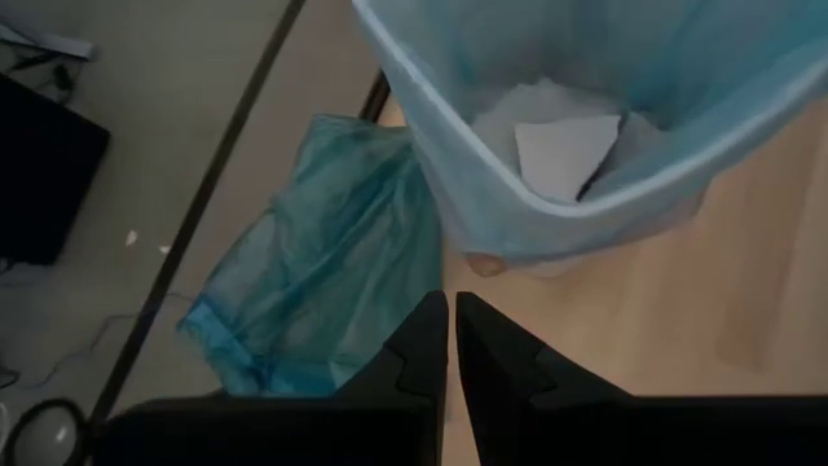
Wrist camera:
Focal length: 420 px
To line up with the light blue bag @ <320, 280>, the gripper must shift left.
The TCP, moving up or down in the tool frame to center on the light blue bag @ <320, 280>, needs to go 15.1 cm down.
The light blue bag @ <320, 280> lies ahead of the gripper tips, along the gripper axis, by 32.8 cm.
